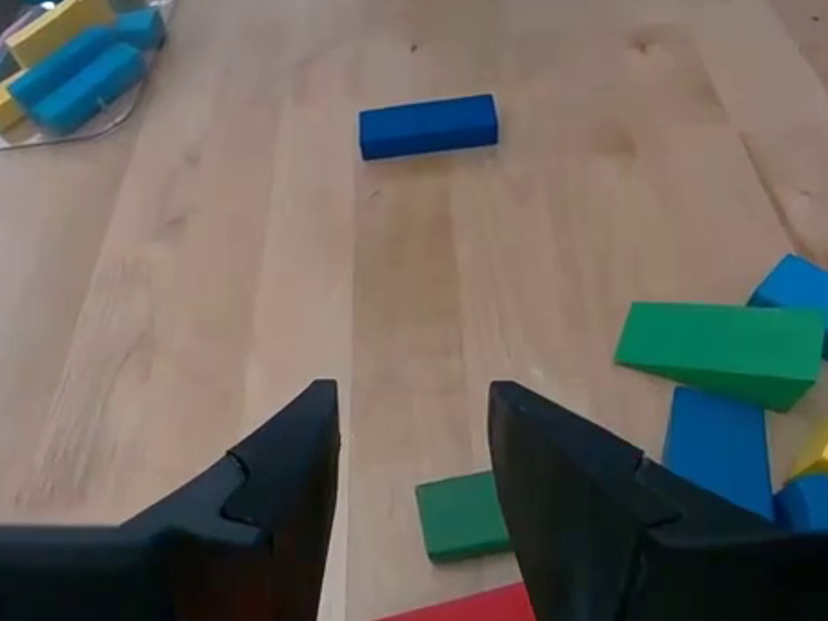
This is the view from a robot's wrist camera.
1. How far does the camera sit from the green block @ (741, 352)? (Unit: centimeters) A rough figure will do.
About 20 cm
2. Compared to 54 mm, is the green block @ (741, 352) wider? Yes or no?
No
